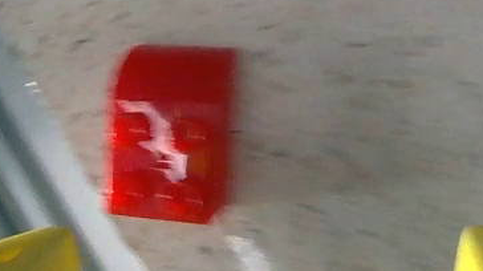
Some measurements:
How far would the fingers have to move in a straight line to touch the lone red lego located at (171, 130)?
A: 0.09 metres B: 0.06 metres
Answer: B
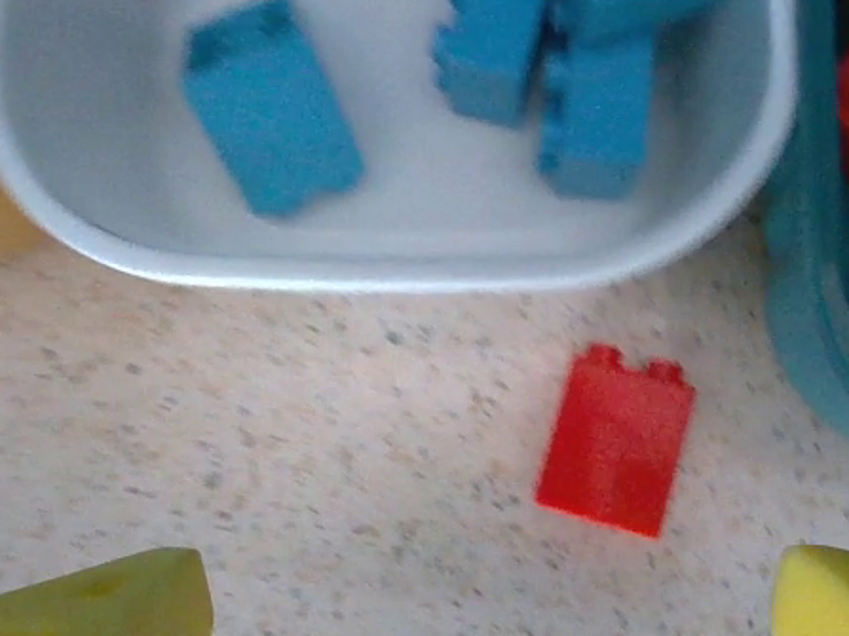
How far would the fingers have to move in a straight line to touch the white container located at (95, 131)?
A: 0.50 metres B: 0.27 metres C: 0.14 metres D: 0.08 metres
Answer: C
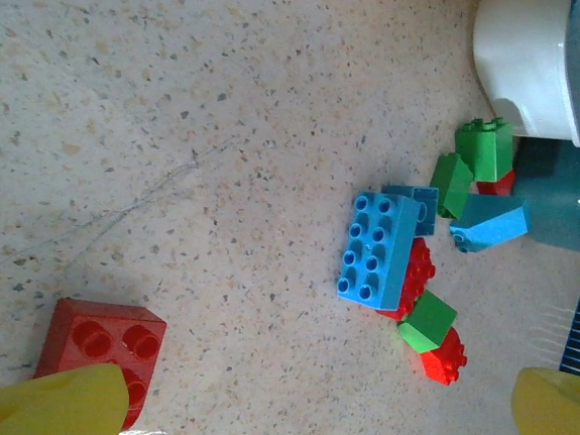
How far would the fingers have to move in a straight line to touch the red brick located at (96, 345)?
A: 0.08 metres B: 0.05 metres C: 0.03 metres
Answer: A
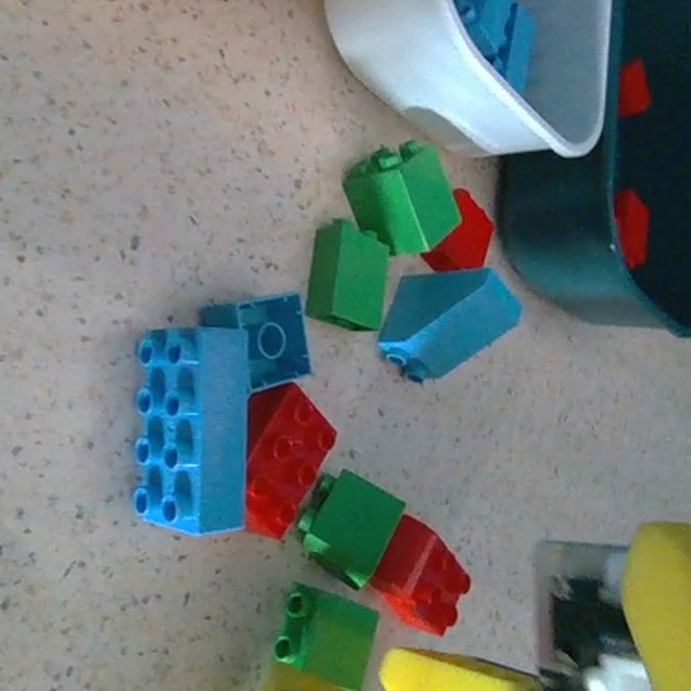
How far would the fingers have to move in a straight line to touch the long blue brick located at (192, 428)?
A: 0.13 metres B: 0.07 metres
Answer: A
